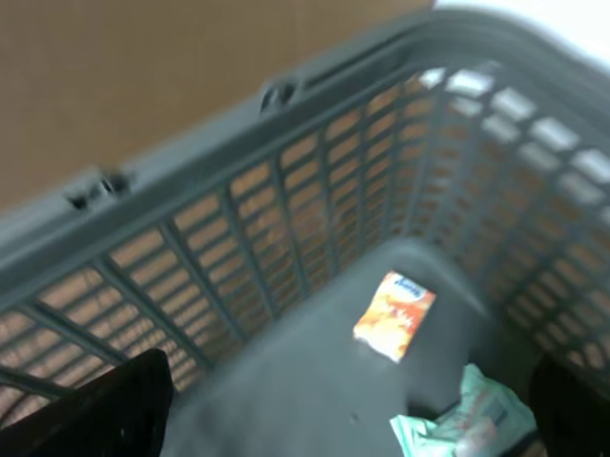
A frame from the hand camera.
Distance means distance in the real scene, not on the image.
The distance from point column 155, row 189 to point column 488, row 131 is 0.233 meters.
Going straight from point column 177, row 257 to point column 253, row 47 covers 0.273 meters.
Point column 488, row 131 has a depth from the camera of 0.297 meters.
